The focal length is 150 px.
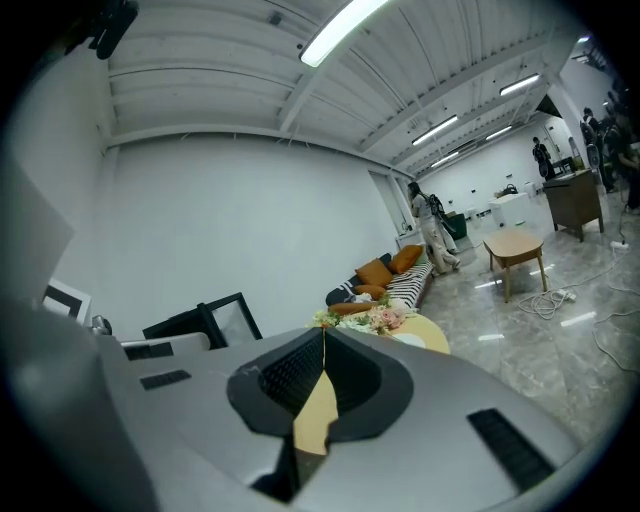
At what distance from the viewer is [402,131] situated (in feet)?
8.423

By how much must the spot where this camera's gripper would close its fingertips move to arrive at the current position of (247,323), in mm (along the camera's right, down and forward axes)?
(-530, 434, 823)

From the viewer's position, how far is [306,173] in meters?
1.877

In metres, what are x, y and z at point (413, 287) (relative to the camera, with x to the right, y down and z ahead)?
(0.928, 0.354, 1.428)

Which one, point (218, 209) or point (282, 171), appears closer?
point (218, 209)

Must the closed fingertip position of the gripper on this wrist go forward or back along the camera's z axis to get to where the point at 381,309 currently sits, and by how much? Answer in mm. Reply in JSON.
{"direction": "forward", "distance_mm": 385}

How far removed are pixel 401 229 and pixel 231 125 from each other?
3.692 metres

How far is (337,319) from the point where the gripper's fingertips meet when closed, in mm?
541

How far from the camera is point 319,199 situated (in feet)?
6.177

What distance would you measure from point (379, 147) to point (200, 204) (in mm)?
3702

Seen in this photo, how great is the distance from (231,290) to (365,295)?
1.220 metres

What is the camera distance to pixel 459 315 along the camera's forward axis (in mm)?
1086

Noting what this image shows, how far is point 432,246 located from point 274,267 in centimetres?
232.7

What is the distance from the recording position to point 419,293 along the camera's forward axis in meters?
1.410

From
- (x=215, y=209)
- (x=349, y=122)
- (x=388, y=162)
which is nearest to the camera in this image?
(x=215, y=209)

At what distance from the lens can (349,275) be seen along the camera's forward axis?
6.057ft

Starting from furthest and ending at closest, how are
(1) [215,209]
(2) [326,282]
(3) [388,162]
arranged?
(3) [388,162] > (2) [326,282] > (1) [215,209]

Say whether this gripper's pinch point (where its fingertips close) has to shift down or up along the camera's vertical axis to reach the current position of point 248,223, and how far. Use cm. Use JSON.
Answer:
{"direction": "up", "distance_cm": 32.4}

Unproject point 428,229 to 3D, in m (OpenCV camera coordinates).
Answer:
(1.683, -0.393, 2.155)

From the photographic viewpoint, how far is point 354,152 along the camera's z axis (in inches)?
104.43

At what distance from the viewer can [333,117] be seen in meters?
1.824

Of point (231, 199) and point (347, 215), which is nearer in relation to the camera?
point (231, 199)

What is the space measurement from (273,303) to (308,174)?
5.428 feet

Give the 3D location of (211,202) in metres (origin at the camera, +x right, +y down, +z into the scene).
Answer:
(-0.976, -0.442, 1.087)

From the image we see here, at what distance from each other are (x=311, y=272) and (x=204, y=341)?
140.2 cm

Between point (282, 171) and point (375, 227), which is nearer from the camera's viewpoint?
point (282, 171)

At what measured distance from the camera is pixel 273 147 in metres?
1.660
